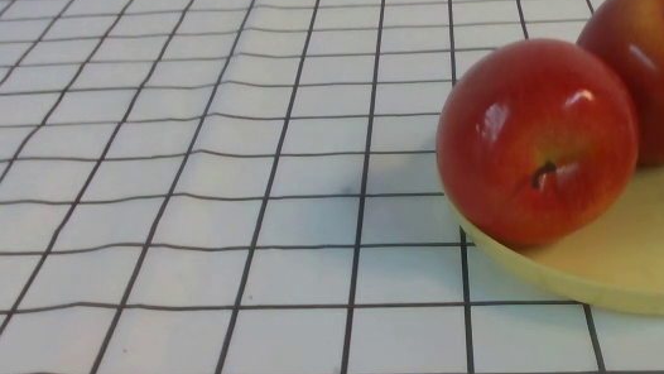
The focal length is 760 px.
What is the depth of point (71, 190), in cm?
39.7
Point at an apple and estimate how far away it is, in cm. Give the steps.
Position in the image: (537, 138)
Opposite edges: (462, 214), (609, 67)
Apparent size = √((609 - 462)² + (214 - 67)²) = 208 px
True size ≈ 8.0 cm
Depth = focal length · true size / apparent size = 760 · 8.0 / 208 = 29.2 cm
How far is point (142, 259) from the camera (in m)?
0.35
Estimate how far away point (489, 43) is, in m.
0.50
